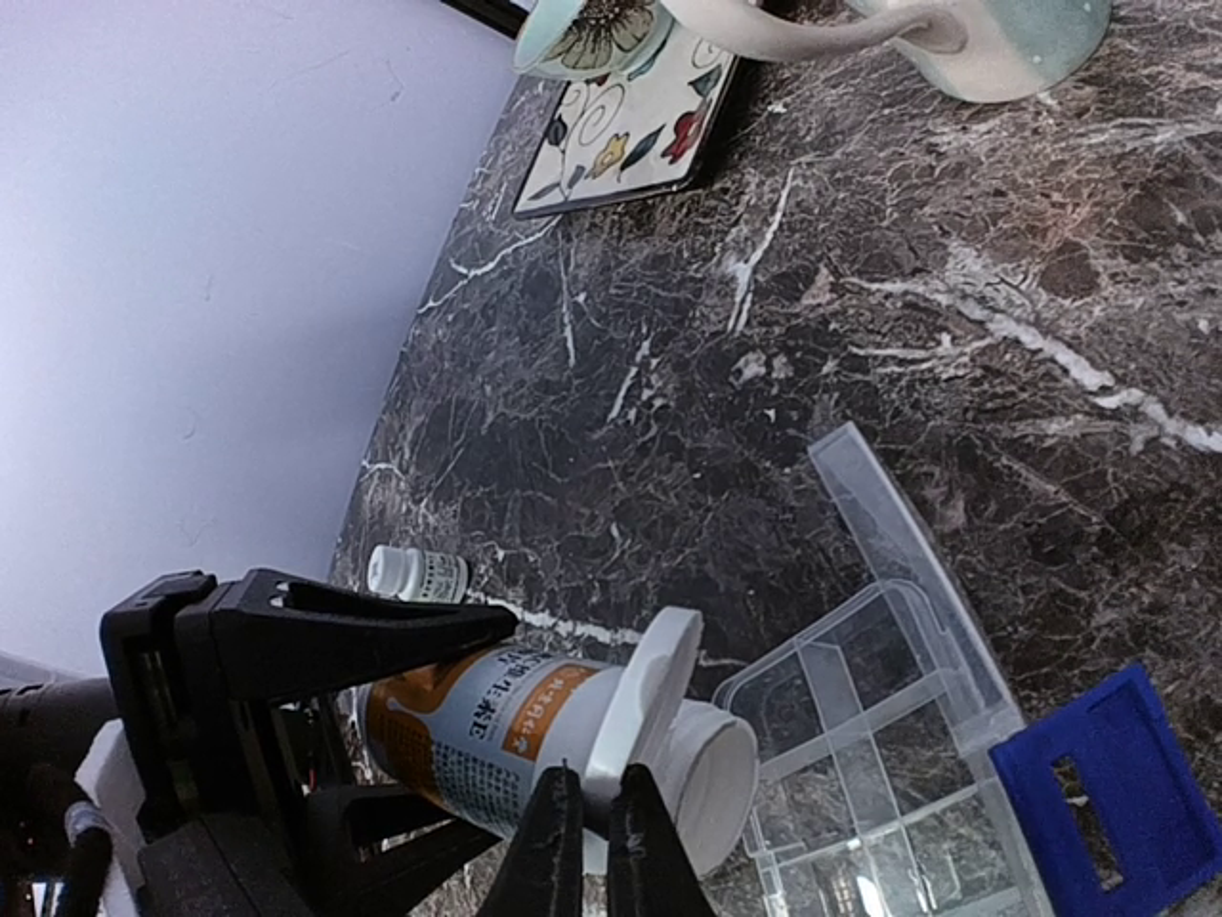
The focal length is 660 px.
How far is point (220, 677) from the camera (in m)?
0.120
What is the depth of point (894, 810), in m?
0.128
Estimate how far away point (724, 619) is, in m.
0.194
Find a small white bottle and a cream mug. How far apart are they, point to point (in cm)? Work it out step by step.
Small white bottle: pixel (413, 574), depth ≈ 33.1 cm
Cream mug: pixel (982, 48), depth ≈ 13.2 cm
Gap across the image ≈ 26.4 cm
Depth gap = 33.1 − 13.2 = 19.9 cm
Distance = √(gap across the image² + depth gap²) = √(26.4² + 19.9²) = 33.1 cm
